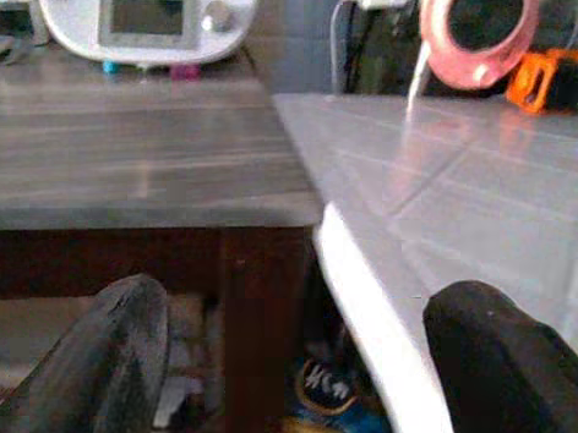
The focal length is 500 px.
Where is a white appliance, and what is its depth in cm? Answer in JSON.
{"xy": [135, 25], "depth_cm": 61.8}
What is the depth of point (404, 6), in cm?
65.7
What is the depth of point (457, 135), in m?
0.498
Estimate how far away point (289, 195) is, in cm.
34.1
